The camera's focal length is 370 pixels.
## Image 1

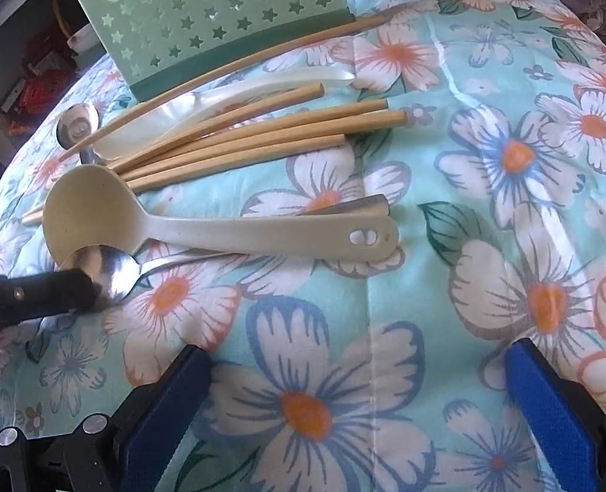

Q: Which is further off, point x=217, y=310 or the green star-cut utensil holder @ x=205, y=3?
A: the green star-cut utensil holder @ x=205, y=3
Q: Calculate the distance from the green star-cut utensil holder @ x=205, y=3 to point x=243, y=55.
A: 0.05 m
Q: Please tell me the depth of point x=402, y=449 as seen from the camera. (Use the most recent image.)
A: 0.08 m
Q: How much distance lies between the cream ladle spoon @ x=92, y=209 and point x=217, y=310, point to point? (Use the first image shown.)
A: 0.09 m
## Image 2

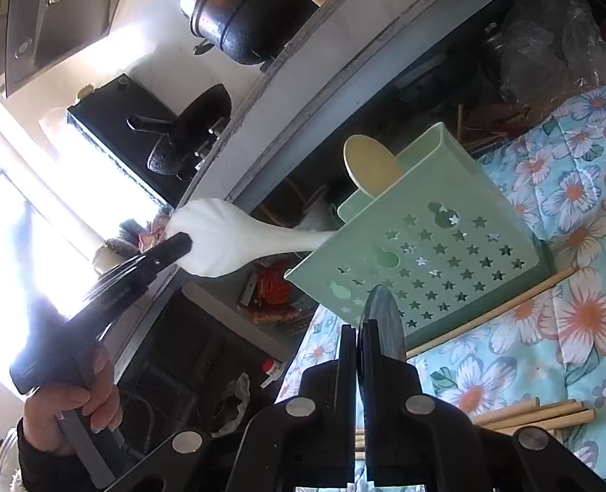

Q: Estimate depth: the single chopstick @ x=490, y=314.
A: 0.26 m
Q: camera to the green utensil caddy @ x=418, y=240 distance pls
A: 0.25 m
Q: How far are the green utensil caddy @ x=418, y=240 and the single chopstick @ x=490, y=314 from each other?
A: 0.09 m
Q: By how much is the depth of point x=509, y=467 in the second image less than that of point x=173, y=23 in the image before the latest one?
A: 0.15 m
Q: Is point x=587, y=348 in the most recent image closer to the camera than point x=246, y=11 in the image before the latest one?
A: yes
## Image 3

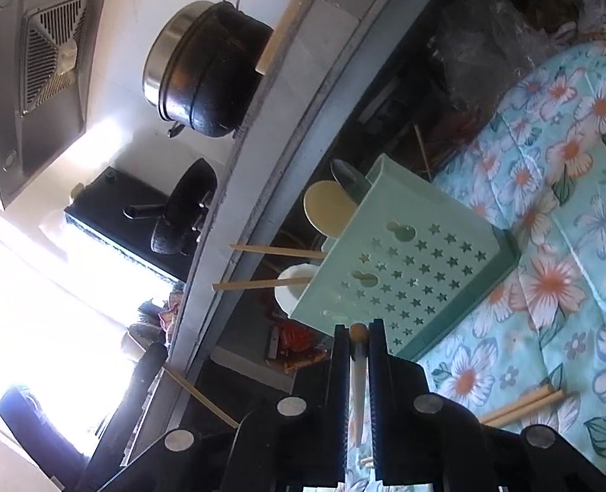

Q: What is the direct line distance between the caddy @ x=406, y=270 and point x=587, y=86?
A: 0.26 m
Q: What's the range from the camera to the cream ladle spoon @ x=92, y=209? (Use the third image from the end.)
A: 0.16 m
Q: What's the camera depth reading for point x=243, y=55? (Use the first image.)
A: 0.23 m
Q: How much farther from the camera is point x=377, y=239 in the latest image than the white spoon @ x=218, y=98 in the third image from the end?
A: 0.09 m
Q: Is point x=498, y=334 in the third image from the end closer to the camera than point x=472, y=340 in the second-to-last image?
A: yes
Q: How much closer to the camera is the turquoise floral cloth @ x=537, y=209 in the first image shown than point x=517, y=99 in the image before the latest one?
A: 0.35 m
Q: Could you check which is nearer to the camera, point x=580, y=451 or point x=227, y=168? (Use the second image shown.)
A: point x=580, y=451
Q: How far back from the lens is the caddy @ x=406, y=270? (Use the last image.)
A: 0.30 m
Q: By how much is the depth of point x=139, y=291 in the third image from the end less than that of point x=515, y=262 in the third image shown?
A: 0.12 m
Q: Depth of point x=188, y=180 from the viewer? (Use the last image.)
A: 0.90 m
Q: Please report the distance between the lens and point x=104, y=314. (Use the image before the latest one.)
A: 0.20 m
